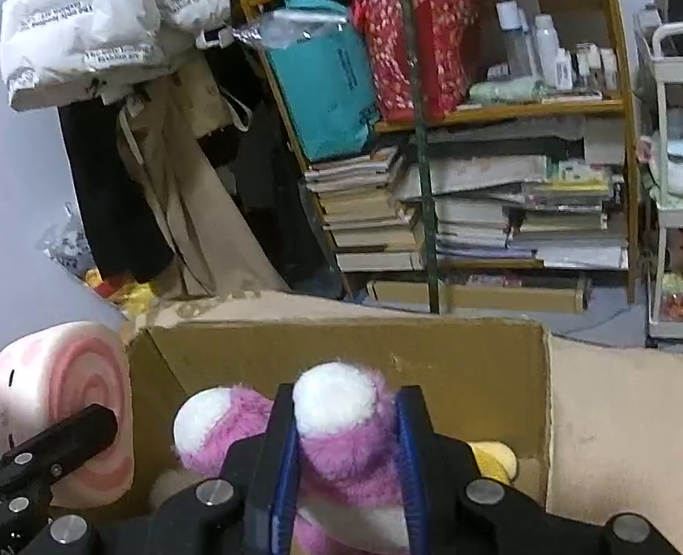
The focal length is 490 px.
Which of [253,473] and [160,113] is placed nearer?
[253,473]

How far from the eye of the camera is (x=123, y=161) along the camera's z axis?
3.200 feet

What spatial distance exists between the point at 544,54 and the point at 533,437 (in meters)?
0.792

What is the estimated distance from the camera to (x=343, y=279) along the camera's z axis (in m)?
1.180

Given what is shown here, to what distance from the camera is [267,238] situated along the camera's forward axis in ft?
3.911

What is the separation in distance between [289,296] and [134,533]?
0.485 m

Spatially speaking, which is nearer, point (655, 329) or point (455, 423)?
point (455, 423)

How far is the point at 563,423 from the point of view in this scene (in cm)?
27.8

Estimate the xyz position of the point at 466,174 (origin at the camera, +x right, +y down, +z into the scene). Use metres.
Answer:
(0.249, -0.207, 0.938)

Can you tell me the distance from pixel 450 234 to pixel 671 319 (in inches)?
19.25

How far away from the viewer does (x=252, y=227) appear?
116.4 centimetres

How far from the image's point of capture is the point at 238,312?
1.717 feet

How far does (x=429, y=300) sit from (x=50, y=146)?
1.039 meters

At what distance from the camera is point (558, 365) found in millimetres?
321

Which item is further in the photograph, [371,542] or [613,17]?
[613,17]

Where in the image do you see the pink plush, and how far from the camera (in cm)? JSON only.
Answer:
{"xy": [336, 462], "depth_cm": 10.1}

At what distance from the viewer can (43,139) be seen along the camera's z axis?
1057 mm

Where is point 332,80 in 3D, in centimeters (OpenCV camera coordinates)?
(-1.8, -36.5, 85.2)
